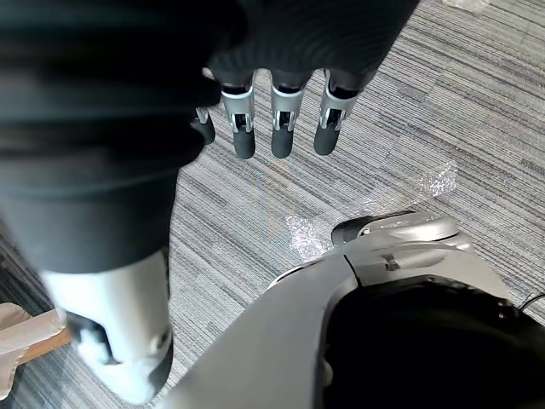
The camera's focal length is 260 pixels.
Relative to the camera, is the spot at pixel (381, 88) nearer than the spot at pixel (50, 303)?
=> Yes.
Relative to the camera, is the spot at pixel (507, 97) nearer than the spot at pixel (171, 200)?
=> No.
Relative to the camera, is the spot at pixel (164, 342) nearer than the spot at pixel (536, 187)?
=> Yes.
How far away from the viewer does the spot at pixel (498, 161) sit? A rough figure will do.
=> From where the picture was taken, the spot at pixel (498, 161) is about 0.48 meters away.
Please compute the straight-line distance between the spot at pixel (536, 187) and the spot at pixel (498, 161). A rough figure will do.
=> The real-world distance between the spot at pixel (536, 187) and the spot at pixel (498, 161) is approximately 0.08 meters.
